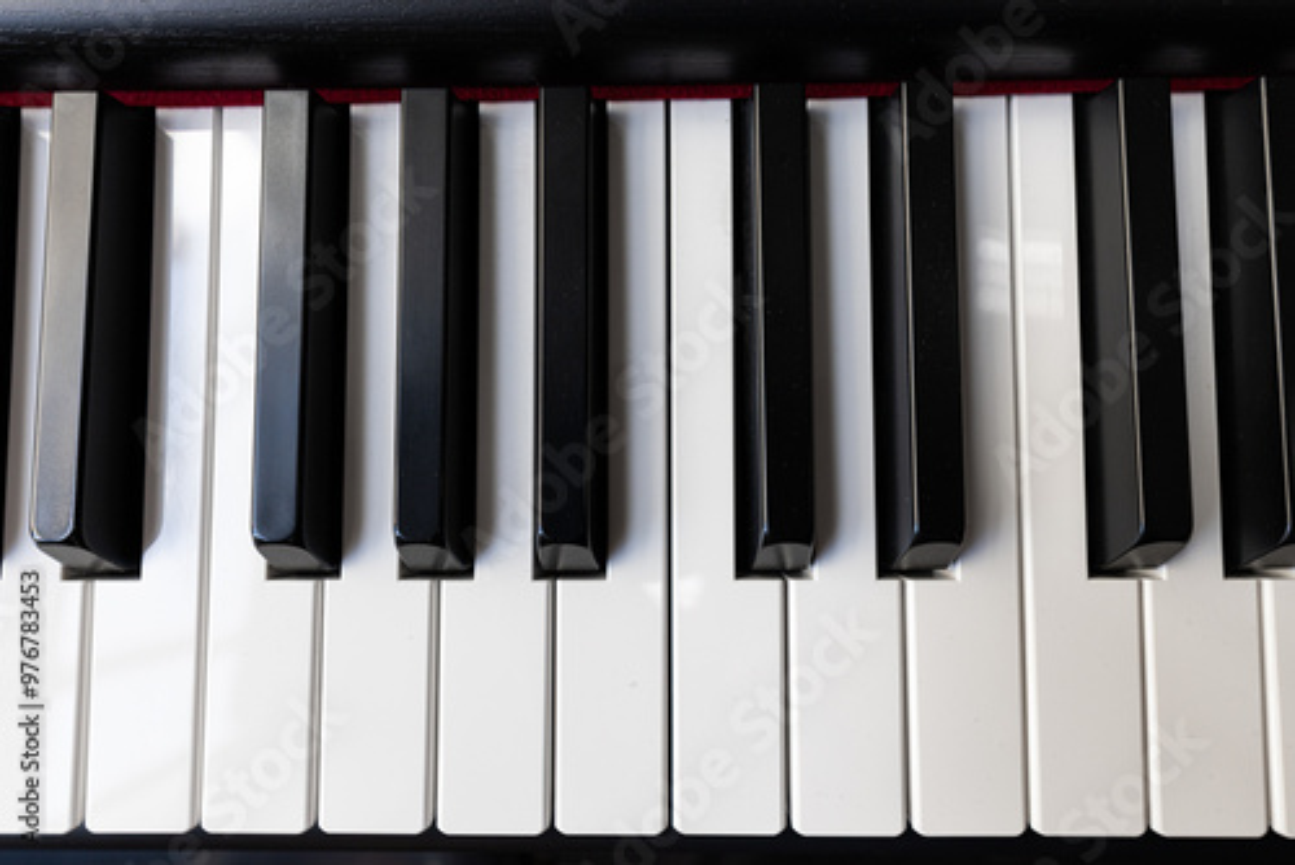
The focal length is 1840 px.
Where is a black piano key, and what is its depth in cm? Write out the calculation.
Position in the image: (915, 330)
Opposite edges: (910, 86), (920, 568)
Size in the image = √((920 - 910)² + (568 - 86)²) = 482 px
Physical size ≈ 9.5 cm
Depth = focal length × physical size / size in the image = 1840 × 9.5 / 482 = 36.3 cm
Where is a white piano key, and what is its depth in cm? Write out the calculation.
Position in the image: (1200, 591)
Opposite edges: (1190, 94), (1210, 835)
Size in the image = √((1210 - 1190)² + (835 - 94)²) = 741 px
Physical size ≈ 14.8 cm
Depth = focal length × physical size / size in the image = 1840 × 14.8 / 741 = 36.8 cm
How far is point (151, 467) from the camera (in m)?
0.378
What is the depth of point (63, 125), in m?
0.371
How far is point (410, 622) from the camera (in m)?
0.371
